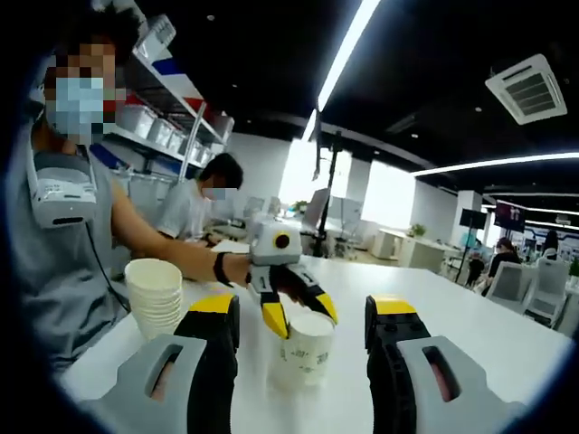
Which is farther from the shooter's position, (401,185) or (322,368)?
(401,185)

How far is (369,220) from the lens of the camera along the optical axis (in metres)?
5.178

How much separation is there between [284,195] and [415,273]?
14.530 feet

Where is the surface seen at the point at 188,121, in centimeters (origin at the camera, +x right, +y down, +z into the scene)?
(-153.4, -127.4, 216.0)

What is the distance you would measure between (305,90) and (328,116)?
36.58 inches

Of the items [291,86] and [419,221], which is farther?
[419,221]

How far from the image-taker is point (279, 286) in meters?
0.306

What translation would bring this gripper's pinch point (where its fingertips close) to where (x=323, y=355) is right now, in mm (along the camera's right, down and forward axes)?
(16, 100, 36)

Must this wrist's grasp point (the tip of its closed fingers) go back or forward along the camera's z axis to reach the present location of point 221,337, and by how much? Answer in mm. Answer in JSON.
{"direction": "back", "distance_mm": 60}

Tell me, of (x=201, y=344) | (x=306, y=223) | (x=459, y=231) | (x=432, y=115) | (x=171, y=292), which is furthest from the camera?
(x=459, y=231)

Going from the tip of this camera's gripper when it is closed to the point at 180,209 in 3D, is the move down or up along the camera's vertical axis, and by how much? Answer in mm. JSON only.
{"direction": "up", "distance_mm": 71}

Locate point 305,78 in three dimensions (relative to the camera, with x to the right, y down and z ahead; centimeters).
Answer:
(11.7, -212.3, 250.3)

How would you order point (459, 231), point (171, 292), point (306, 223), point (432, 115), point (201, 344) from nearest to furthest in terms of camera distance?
point (201, 344), point (171, 292), point (306, 223), point (432, 115), point (459, 231)

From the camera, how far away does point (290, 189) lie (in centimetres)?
512.4

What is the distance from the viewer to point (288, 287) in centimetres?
29.6

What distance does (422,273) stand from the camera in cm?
88.7

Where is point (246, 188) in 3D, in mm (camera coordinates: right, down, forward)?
(-1386, -641, 5034)

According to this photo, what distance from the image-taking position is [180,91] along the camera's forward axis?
2.177m

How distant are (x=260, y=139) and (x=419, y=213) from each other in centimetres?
532.2

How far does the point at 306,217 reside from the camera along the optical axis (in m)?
1.225

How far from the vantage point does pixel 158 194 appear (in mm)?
1662

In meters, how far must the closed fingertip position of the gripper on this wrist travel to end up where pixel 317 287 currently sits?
0.134

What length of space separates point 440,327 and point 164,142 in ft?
7.795

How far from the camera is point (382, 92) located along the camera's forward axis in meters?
2.371

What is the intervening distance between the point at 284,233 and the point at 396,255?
16.714 feet

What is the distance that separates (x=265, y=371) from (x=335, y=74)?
2.514 m

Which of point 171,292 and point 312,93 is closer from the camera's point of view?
point 171,292
